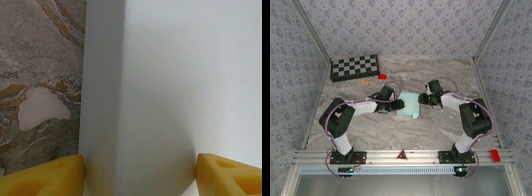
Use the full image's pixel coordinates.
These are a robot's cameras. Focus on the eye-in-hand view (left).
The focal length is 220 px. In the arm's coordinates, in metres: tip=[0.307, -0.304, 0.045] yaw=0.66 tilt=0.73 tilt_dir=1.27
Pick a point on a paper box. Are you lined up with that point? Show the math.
Paper box: at (201, 63)
Going straight down, the gripper lands at: (140, 166)
Offset right in the picture ≈ 0.021 m
Offset up in the picture ≈ 0.045 m
Picture right, in the arm's axes = (cos(yaw), sin(yaw)) = (cos(0.66), sin(0.66)) = (0.790, 0.613)
Picture up, in the arm's axes = (-sin(yaw), cos(yaw)) = (-0.613, 0.790)
Move = offset right × picture right + offset up × picture up = 0.021 × (0.790, 0.613) + 0.045 × (-0.613, 0.790) = (-0.011, 0.048) m
Goal = tip + move = (0.307, -0.304) + (-0.011, 0.048) = (0.296, -0.256) m
Distance to move = √((-0.011)² + 0.048²) = 0.049 m
Lined up (within 0.02 m)? 0.049 ≥ 0.02, so no
